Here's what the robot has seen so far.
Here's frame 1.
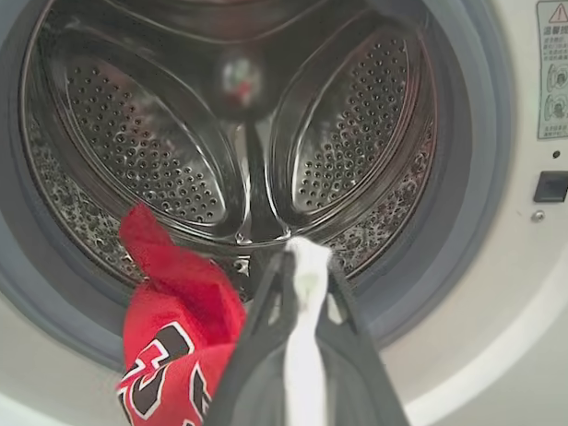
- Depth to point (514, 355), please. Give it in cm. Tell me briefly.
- In camera coordinates, point (514, 355) has a depth of 29.2 centimetres.
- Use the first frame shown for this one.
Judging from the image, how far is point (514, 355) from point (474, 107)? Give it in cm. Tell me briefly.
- Straight-line distance, point (514, 355) to point (474, 107): 16.9 centimetres.
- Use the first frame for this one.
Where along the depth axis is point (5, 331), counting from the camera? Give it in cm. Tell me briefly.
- Point (5, 331) is at a depth of 26.7 centimetres.
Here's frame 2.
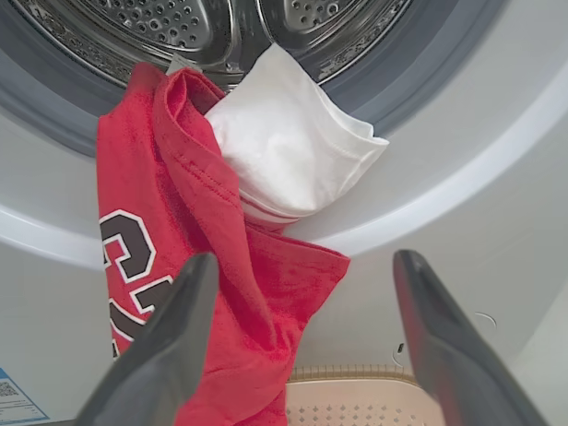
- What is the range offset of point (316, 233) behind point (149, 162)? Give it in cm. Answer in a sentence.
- The distance from the camera to point (316, 233) exceeds that to point (149, 162) by 10.8 centimetres.
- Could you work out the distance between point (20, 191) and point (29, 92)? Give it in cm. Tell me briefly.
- The distance separating point (20, 191) and point (29, 92) is roughly 6.3 centimetres.
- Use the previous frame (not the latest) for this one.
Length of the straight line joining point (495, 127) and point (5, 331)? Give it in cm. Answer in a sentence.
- Measured in 3D, the distance from point (495, 127) to point (5, 331) is 30.3 centimetres.
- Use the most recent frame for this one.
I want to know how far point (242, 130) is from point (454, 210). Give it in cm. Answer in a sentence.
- The direct distance between point (242, 130) and point (454, 210) works out to 15.8 centimetres.
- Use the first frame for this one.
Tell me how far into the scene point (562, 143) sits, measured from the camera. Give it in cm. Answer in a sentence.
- The distance from the camera to point (562, 143) comes out to 24.5 centimetres.
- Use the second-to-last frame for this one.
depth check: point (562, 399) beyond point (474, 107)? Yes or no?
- Yes
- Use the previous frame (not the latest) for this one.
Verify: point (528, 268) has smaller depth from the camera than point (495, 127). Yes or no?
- No
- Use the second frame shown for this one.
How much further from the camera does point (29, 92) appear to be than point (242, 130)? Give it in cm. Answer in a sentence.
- Taking point (242, 130) as the reference, point (29, 92) is farther away by 3.5 centimetres.
